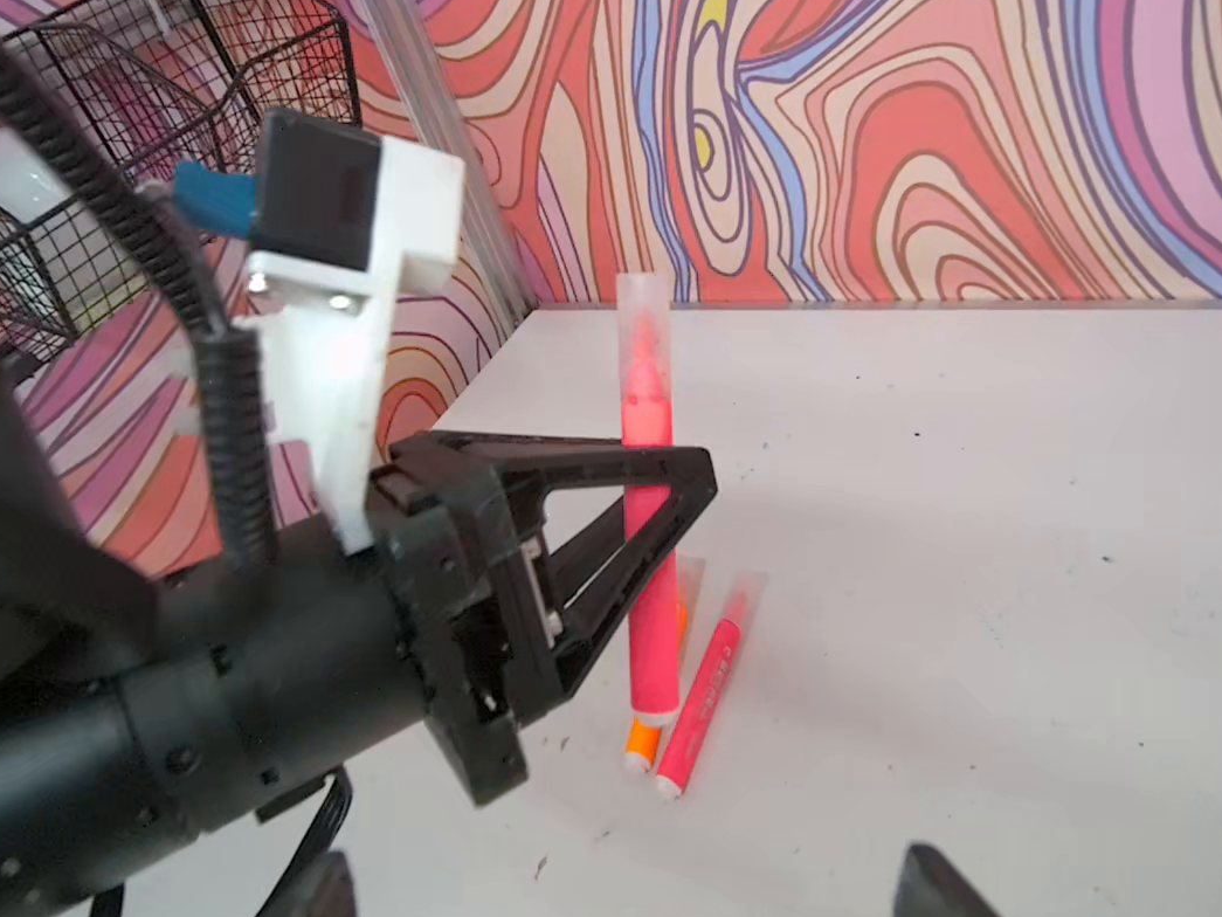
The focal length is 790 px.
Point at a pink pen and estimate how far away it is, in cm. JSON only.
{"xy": [676, 763], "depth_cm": 40.8}
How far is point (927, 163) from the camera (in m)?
0.60
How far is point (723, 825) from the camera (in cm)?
38.8
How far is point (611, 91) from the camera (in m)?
0.70
